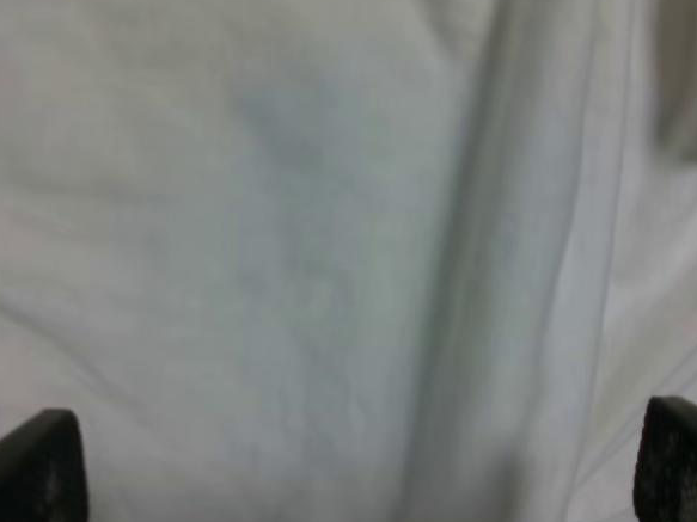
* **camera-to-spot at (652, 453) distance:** 0.115 metres
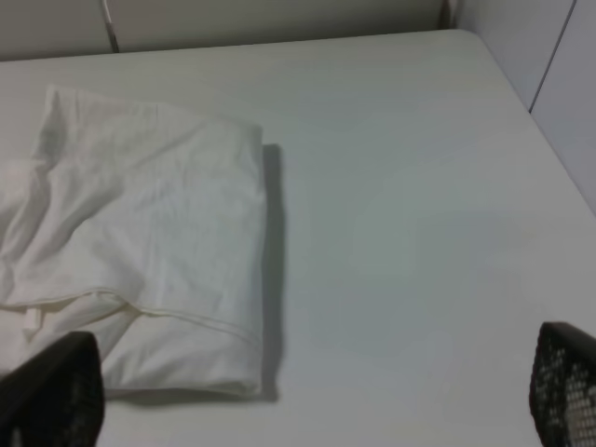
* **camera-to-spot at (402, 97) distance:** 0.596 metres
